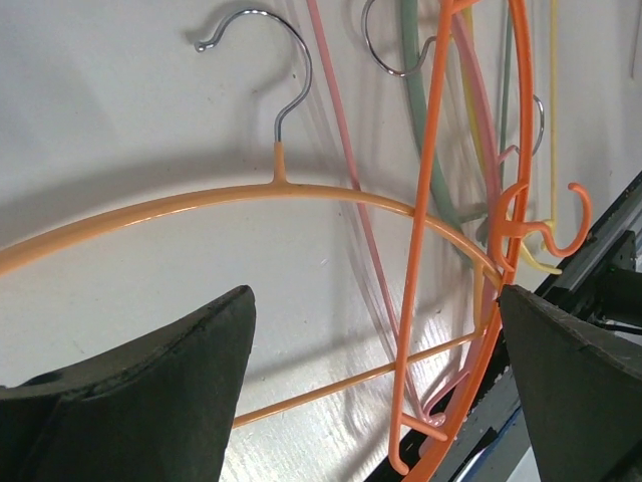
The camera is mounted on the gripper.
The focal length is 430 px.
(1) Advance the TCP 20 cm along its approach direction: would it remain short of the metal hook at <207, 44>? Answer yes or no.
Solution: No
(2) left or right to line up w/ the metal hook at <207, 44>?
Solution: left
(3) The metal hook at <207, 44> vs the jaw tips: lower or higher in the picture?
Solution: Higher
